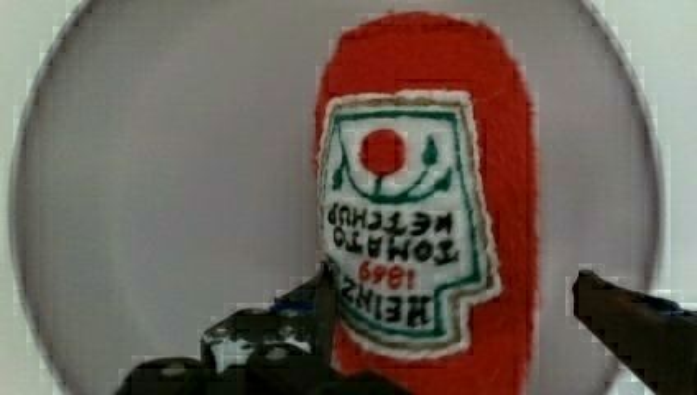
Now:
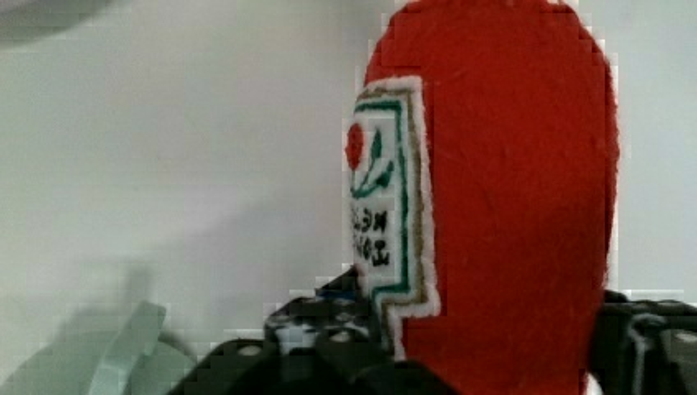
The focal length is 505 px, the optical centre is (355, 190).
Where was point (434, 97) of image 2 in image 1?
moved
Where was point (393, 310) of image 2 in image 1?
moved
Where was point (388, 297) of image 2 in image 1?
moved
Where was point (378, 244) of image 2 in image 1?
moved
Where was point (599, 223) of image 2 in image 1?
moved
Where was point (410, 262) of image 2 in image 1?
moved
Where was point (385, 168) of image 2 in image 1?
moved
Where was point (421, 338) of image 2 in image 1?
moved
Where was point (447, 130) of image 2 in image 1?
moved
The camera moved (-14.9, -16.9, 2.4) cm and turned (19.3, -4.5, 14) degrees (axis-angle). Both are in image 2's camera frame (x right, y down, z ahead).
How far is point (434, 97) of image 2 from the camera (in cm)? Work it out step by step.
Same point in image 1: it moved, so can't triangulate
Depth ≈ 11.8 cm
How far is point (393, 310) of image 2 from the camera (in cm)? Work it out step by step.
Same point in image 1: it moved, so can't triangulate
Depth ≈ 12.8 cm
